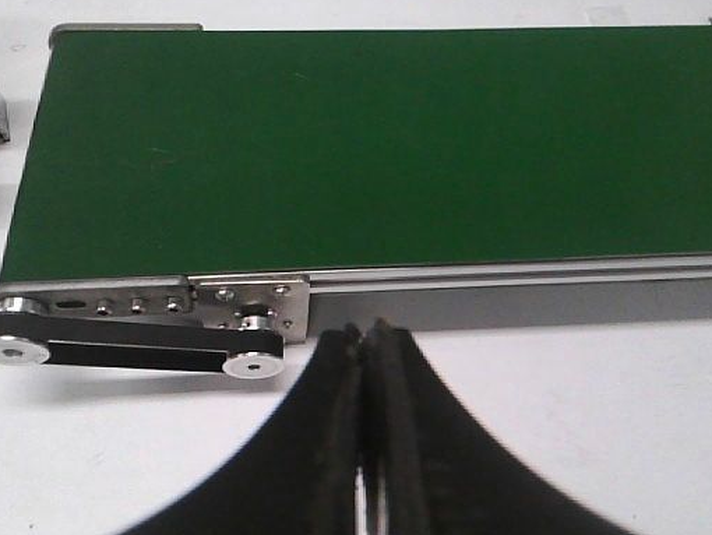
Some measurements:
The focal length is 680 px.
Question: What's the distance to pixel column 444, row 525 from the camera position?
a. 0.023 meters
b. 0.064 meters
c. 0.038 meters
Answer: b

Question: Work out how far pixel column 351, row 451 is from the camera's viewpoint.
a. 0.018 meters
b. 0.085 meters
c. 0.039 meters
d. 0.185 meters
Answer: b

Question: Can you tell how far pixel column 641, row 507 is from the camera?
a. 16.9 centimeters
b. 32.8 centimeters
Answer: b

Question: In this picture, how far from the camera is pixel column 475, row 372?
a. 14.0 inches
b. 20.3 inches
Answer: a

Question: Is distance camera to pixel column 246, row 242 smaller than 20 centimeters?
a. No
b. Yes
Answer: a

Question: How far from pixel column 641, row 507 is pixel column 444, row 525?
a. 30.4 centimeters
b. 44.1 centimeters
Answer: a

